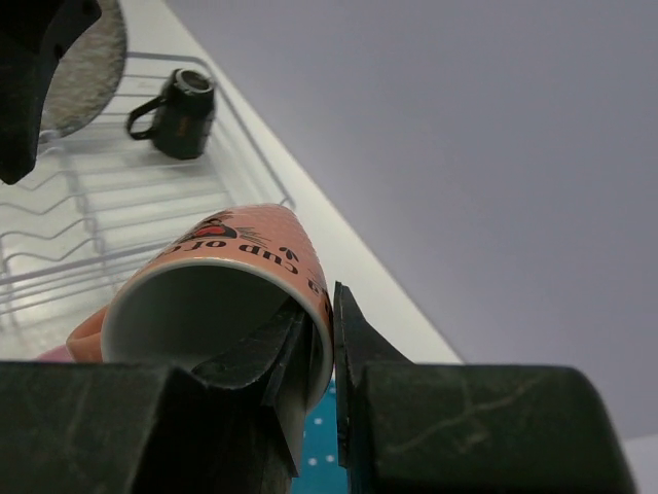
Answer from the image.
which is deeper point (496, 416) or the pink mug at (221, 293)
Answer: The pink mug at (221, 293), by depth.
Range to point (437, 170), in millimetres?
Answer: It's about 588 mm away.
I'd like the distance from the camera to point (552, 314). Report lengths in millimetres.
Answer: Its depth is about 556 mm.
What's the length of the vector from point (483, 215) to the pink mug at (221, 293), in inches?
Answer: Around 18.9 in, point to point.
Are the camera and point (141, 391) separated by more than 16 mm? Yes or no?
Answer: Yes
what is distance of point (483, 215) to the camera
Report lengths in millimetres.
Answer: Close to 568 mm.
